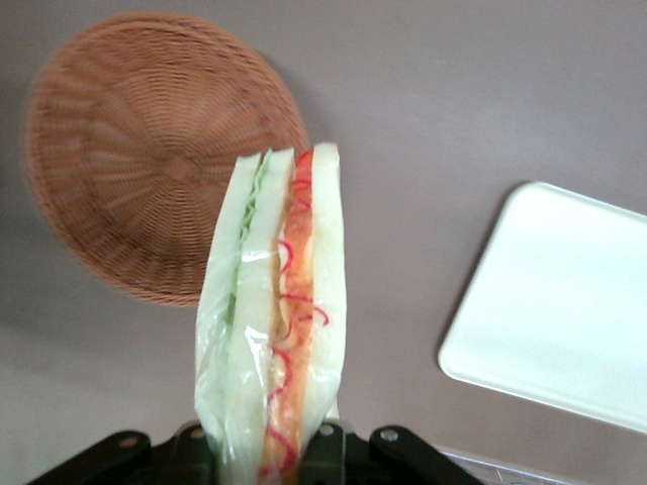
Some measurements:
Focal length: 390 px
What's the range from the camera to the basket @ (153, 153)?
Answer: ~0.431 metres
Give a pixel on the tray, and its distance along the optical axis in m.
Answer: (557, 302), 0.480 metres
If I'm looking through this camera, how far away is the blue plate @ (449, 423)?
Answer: I can't find the blue plate in this picture.
From this vantage point, how far off is the spot at pixel (147, 326)?
Answer: ~0.510 metres
